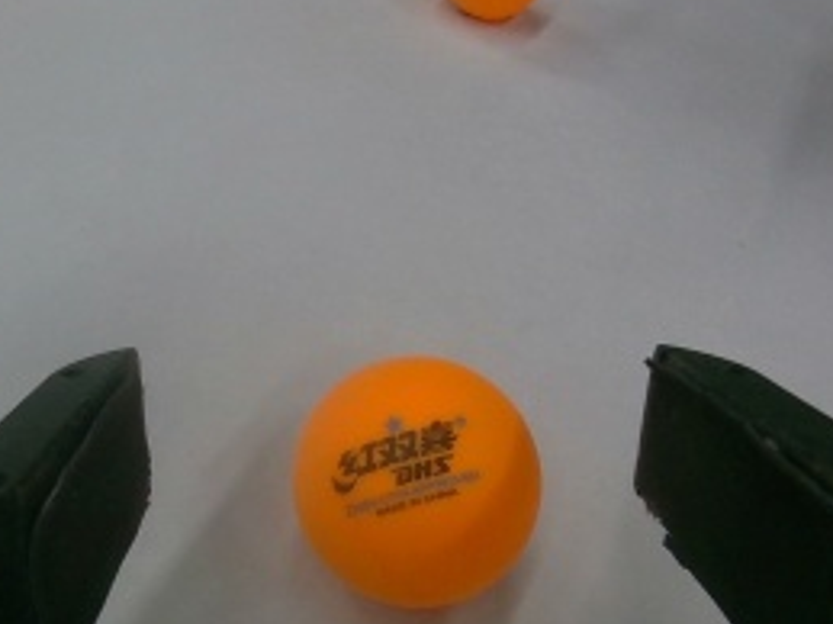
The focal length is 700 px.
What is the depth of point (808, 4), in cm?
30.5
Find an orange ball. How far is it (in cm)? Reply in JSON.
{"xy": [416, 451], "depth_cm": 9.8}
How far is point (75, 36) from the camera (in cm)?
22.8
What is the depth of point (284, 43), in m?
0.238
